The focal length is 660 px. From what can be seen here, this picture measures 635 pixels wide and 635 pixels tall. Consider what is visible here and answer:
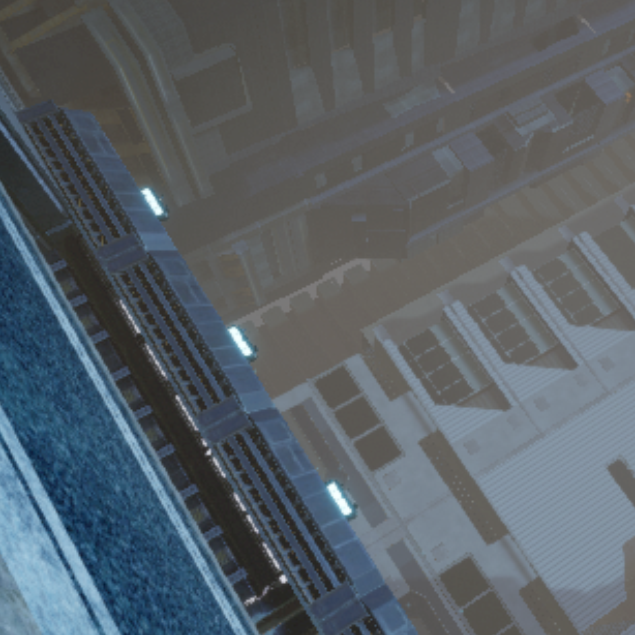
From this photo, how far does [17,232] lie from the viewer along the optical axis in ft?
27.4

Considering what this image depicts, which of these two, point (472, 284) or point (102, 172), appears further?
point (472, 284)

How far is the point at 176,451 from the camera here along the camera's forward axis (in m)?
18.9

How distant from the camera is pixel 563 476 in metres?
41.8

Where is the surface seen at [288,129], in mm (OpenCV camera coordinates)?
(-1271, -11327, 46111)

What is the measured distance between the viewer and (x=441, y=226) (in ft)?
168

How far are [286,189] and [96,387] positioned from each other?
39448 mm

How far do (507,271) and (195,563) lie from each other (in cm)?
5044

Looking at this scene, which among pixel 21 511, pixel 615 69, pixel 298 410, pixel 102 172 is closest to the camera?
pixel 21 511

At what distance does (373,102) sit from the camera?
156ft

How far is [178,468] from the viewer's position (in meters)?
18.7

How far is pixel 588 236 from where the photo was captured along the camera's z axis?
166 feet

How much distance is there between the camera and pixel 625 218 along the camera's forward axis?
5286cm

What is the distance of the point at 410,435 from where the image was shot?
44261 mm

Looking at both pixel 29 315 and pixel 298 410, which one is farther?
pixel 298 410

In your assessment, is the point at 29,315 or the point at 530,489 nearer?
the point at 29,315

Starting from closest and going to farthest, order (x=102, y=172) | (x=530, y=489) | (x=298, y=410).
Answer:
(x=102, y=172) → (x=530, y=489) → (x=298, y=410)

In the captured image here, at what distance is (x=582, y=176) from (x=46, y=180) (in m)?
62.5

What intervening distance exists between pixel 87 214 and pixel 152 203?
2352 mm

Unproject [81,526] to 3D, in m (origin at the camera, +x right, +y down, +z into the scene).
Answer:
(-1.23, 1.14, 3.69)

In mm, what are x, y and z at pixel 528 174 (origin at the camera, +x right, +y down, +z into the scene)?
(16717, -10940, 52706)

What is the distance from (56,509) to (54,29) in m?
38.3

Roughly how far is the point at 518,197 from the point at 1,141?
61.0 m
